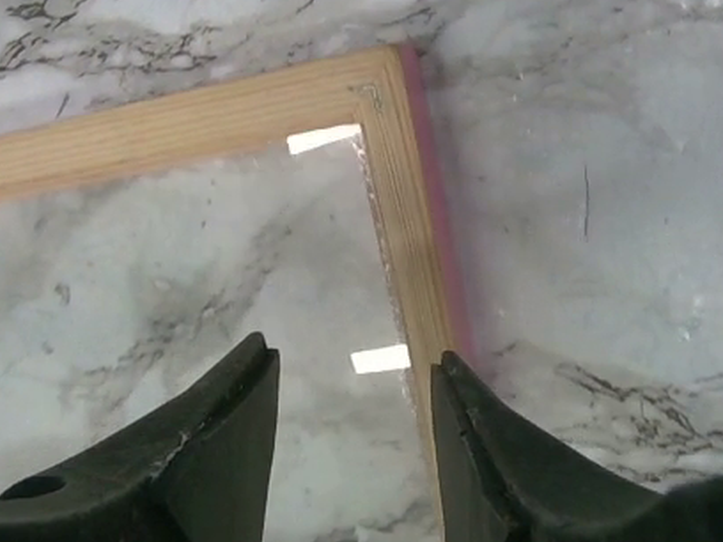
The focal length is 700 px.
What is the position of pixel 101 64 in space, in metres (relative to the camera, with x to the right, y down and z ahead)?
(-0.079, -0.063, 0.213)

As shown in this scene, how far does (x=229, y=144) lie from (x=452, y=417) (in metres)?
0.13

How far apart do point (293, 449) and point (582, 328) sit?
10.5cm

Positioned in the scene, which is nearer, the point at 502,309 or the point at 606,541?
the point at 606,541

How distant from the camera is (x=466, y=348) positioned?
0.20 m

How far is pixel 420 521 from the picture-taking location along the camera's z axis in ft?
0.75

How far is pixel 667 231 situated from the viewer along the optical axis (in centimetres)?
17.8

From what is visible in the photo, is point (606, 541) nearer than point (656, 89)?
Yes

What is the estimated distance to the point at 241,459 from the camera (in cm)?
11.0

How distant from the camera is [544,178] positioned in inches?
7.22

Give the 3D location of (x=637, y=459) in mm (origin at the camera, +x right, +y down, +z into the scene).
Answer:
(81, 55, 200)

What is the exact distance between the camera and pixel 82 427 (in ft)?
0.86

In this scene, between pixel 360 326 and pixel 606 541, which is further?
pixel 360 326

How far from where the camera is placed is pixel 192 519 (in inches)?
3.28

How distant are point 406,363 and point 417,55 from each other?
0.296 feet

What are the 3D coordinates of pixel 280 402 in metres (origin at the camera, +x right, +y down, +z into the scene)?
(-0.027, 0.044, 0.231)

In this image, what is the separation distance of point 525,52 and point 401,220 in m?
0.05

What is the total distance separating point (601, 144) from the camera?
6.94 inches

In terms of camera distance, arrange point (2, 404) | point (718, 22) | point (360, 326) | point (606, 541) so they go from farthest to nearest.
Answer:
1. point (2, 404)
2. point (360, 326)
3. point (718, 22)
4. point (606, 541)

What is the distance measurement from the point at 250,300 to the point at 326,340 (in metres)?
0.03

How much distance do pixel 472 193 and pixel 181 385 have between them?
12.2 centimetres

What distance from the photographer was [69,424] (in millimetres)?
264

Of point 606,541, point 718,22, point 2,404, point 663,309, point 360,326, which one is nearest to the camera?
point 606,541
